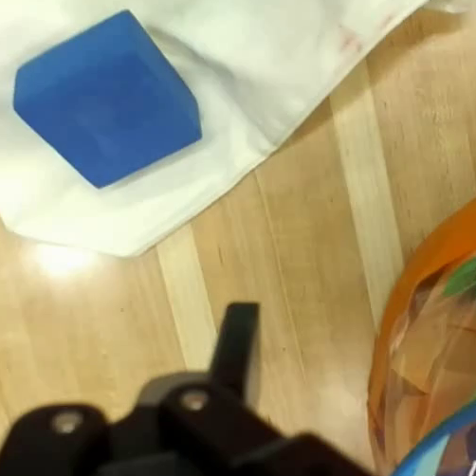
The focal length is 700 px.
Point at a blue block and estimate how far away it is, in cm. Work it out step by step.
Pixel: (108, 99)
Opposite edges: (41, 138), (173, 68)
Size in pixels = sqrt((173 - 41)**2 + (138 - 68)**2) = 149 px
Actual size ~ 8.3 cm
Depth = focal length * actual size / size in pixels = 700 * 8.3 / 149 = 39.0 cm
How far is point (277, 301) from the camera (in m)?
0.463
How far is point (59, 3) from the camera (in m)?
0.395
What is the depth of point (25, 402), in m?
0.496
